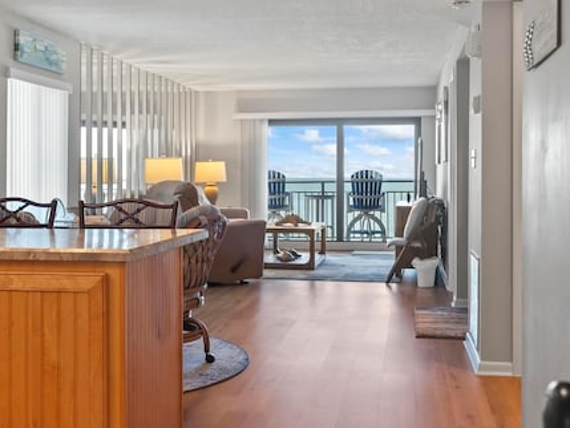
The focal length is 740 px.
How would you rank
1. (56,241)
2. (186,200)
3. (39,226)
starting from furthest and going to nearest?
1. (186,200)
2. (39,226)
3. (56,241)

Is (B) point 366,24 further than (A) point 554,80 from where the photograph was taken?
Yes

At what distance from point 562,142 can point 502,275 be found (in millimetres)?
2553

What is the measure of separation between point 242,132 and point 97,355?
9695 mm

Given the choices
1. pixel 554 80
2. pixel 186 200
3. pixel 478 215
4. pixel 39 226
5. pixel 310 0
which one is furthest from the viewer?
pixel 186 200

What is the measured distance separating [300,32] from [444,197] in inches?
102

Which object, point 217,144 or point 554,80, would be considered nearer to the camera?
point 554,80

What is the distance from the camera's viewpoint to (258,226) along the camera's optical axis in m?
7.61

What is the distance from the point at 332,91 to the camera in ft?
37.9

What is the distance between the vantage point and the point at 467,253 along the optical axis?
6.56m

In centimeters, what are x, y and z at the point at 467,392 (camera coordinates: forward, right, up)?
(388, 94, -92)

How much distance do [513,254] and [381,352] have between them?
1.03 meters

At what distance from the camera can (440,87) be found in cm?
956

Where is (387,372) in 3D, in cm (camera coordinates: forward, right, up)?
(422, 58, -89)

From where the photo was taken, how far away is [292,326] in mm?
5508

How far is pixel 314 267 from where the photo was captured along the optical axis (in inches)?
355

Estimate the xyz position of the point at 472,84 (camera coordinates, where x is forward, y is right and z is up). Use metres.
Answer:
(4.97, 1.25, 0.86)

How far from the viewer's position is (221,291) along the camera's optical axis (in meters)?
7.17

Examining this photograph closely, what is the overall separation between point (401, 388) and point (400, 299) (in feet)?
9.64

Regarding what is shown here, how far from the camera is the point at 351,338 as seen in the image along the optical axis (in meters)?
5.11

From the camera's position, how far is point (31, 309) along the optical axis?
2.20m

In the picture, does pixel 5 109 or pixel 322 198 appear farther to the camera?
pixel 322 198

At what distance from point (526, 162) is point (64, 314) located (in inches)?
60.8
